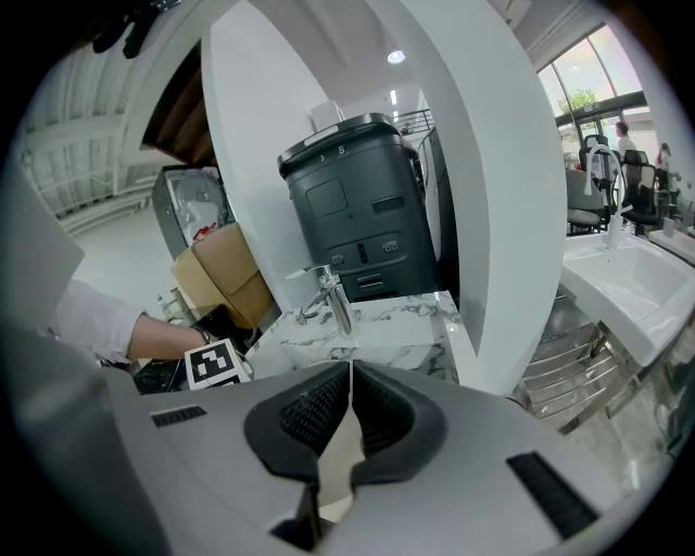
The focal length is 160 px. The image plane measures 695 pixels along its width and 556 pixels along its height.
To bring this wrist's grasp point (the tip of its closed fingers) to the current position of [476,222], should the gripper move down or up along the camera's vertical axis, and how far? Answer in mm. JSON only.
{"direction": "up", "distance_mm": 182}

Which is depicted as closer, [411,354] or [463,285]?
[411,354]

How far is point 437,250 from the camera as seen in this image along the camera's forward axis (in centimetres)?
99.9

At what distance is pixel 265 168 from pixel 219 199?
97.9cm

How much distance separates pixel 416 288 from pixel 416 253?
0.507ft

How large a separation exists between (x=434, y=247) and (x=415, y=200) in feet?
1.735

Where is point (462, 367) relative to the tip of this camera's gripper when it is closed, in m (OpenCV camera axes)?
(0.150, 0.060, 0.064)

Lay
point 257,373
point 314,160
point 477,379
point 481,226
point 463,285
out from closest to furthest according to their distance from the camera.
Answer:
point 477,379 < point 481,226 < point 257,373 < point 463,285 < point 314,160

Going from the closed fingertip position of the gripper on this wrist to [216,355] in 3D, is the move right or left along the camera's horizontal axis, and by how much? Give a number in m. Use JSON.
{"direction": "left", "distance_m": 0.160}

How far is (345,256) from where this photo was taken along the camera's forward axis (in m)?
0.701

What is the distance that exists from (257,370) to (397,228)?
64.0cm

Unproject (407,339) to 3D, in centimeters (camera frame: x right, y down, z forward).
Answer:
(11.3, 11.9, 30.1)

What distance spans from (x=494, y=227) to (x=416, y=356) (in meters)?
0.294

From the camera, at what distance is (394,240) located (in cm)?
62.6

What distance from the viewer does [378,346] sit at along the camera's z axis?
12.12 inches

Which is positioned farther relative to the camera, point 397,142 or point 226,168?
point 226,168

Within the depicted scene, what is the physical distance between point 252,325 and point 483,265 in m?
0.929

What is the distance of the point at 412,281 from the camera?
680 millimetres

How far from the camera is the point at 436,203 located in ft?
2.867

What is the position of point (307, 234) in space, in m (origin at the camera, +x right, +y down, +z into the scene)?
(-0.193, -0.205, 0.726)

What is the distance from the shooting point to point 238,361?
0.164m

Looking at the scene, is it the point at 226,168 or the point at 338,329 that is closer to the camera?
the point at 338,329

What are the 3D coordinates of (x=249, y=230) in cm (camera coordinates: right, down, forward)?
(-47.7, -22.7, 69.1)

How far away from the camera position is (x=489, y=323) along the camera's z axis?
1.077 ft

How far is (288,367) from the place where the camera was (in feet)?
1.372

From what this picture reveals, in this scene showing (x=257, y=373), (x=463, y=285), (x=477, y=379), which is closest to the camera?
(x=477, y=379)

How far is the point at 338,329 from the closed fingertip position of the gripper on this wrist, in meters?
0.302
